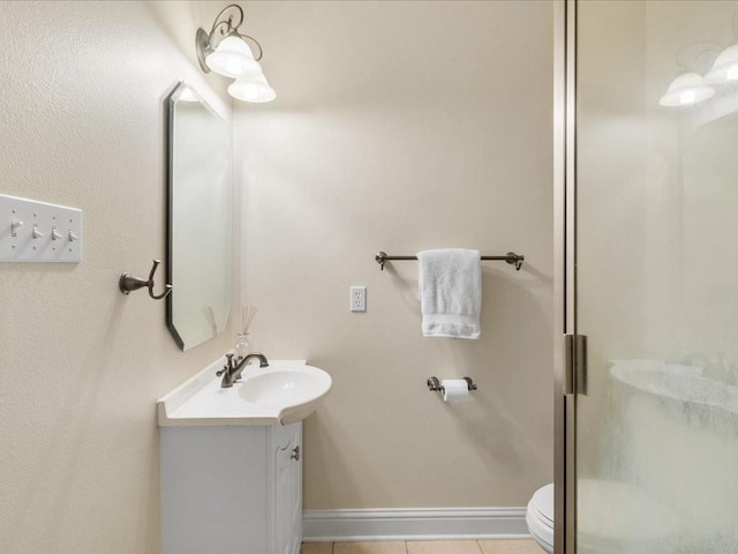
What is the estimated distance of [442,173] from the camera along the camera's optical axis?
1.81 metres

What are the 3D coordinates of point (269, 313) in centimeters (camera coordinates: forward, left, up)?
(180, 49, -18)

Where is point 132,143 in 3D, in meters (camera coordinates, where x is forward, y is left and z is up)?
(1.03, 0.66, 0.37)

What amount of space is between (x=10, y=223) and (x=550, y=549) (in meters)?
1.70

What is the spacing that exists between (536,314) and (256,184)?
1.52 m

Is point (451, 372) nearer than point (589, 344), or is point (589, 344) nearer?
point (589, 344)

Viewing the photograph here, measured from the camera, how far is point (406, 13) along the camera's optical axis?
5.94ft

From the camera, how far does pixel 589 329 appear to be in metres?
0.81

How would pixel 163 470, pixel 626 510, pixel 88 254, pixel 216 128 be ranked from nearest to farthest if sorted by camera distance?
1. pixel 626 510
2. pixel 88 254
3. pixel 163 470
4. pixel 216 128

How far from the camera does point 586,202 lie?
819 mm

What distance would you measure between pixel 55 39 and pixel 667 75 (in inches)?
46.0

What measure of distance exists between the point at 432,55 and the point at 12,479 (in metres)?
2.09

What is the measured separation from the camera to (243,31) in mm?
1786

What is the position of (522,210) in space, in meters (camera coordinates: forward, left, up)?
(1.82, -0.76, 0.33)

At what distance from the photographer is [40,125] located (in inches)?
28.7

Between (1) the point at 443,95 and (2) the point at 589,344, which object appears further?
(1) the point at 443,95

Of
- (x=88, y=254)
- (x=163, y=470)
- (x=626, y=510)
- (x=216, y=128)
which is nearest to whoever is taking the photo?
(x=626, y=510)

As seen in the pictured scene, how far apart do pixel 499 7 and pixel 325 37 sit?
870 millimetres

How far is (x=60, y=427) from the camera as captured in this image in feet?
2.54

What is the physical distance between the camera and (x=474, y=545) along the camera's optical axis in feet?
5.77

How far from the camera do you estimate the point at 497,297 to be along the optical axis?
5.98 feet

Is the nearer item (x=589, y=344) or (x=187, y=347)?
(x=589, y=344)

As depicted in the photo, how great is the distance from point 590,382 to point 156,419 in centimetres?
123
